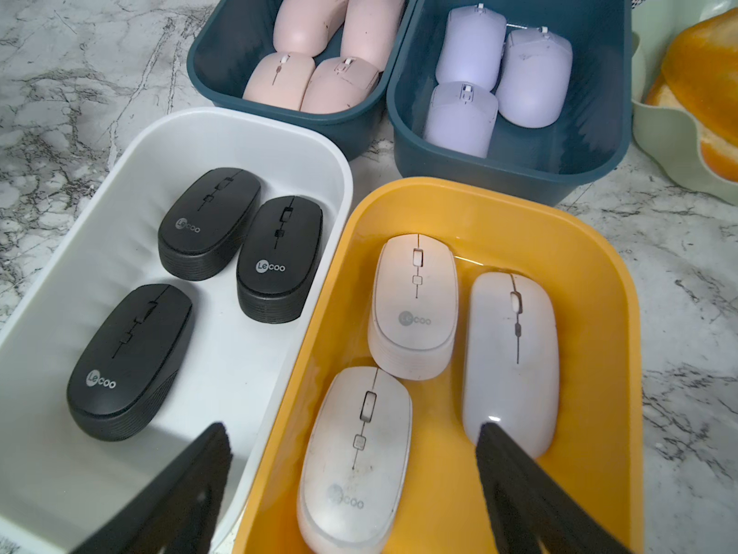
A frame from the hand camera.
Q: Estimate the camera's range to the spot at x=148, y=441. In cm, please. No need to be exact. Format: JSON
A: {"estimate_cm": 21}
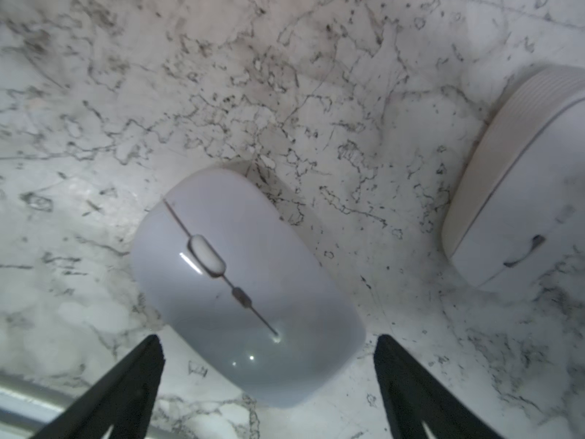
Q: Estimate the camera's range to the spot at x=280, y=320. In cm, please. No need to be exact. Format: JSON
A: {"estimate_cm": 9}
